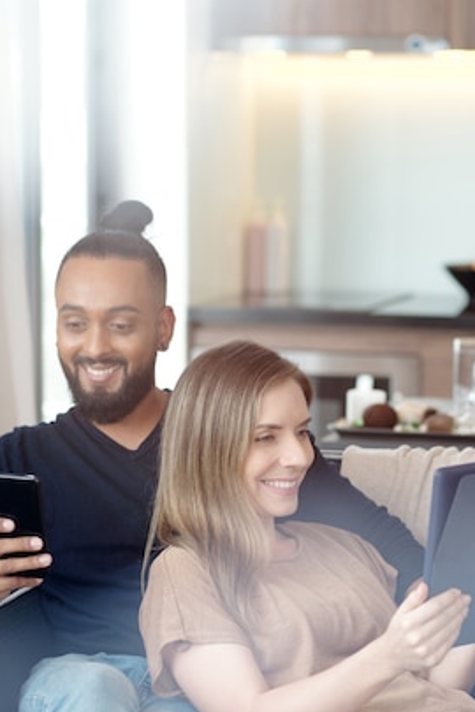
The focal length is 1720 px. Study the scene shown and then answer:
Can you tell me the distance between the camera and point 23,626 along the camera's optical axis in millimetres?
2349

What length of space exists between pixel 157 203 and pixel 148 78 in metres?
0.33

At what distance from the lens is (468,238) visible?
5004mm

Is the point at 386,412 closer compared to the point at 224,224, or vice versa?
the point at 386,412

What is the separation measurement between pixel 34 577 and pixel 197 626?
0.28m

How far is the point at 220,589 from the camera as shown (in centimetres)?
212

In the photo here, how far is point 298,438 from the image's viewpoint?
7.14 ft

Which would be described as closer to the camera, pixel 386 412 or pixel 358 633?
pixel 358 633

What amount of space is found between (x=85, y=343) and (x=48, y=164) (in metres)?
1.96

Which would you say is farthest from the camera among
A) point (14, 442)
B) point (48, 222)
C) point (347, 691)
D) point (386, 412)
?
point (48, 222)

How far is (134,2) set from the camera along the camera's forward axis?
4.60m

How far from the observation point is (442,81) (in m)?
4.98

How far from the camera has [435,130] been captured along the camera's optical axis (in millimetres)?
4998

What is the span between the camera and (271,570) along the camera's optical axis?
2213 mm

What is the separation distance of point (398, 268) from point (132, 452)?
2727mm

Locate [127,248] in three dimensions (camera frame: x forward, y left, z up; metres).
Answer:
(2.50, 0.16, 0.15)

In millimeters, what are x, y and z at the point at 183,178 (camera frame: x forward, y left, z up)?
(4607, 143, 472)

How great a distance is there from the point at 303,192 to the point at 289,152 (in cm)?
13

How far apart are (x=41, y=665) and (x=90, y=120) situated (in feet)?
8.03

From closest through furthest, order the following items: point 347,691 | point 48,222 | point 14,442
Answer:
1. point 347,691
2. point 14,442
3. point 48,222

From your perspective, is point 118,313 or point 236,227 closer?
point 118,313

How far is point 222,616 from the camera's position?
2.06 metres

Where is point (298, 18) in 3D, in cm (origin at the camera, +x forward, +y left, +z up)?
(470, -16, 91)
